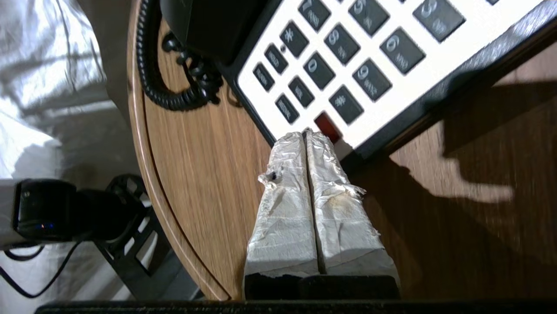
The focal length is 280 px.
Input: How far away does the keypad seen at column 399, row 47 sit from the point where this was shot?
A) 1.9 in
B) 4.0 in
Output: B) 4.0 in
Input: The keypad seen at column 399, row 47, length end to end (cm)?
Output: 1.5 cm
